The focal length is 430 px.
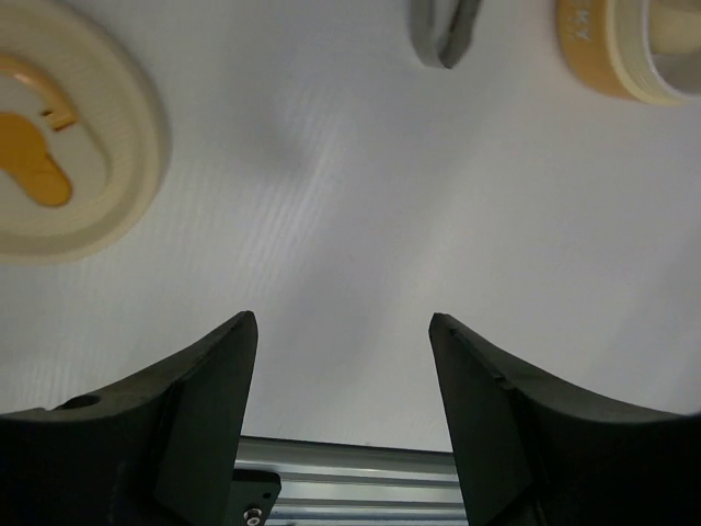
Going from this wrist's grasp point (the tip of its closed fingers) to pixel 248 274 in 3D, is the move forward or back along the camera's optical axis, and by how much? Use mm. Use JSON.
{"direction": "forward", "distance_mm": 104}

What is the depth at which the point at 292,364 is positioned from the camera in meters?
0.29

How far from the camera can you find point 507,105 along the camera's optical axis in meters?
0.25

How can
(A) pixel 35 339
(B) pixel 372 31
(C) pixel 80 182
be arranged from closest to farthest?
(C) pixel 80 182, (B) pixel 372 31, (A) pixel 35 339

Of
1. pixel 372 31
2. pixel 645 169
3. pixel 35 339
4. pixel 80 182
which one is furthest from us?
pixel 645 169

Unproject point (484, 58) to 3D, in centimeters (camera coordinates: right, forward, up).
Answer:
(7.4, 23.5, 11.6)

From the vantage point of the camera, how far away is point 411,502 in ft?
1.33

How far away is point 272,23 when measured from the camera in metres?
0.20

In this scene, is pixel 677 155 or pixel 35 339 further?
pixel 677 155

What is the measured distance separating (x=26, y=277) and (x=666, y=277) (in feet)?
1.52

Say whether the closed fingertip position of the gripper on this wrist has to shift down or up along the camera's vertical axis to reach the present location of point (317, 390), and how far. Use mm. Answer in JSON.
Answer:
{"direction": "down", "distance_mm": 70}

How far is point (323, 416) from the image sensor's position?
12.68 inches

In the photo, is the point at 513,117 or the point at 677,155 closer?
the point at 513,117

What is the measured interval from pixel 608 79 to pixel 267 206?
19.9 centimetres

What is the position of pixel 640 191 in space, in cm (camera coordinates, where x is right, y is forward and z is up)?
(21.2, 31.1, 5.6)

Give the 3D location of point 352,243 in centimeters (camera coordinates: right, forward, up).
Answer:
(0.0, 26.3, 1.4)

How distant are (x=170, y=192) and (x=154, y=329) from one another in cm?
8.5

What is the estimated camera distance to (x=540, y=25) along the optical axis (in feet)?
0.77

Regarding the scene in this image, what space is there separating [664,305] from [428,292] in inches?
9.57

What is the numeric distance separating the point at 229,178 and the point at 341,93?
0.241 feet

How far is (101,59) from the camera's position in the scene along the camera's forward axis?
175 mm

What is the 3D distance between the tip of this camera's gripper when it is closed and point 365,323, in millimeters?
146

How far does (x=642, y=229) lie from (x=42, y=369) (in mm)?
423

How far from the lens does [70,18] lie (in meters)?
0.17

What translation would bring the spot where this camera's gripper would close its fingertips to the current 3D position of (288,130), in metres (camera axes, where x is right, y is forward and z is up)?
(-0.031, 0.074, 0.090)

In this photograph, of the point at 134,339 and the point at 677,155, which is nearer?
the point at 134,339

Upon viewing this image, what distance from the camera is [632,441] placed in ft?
0.15
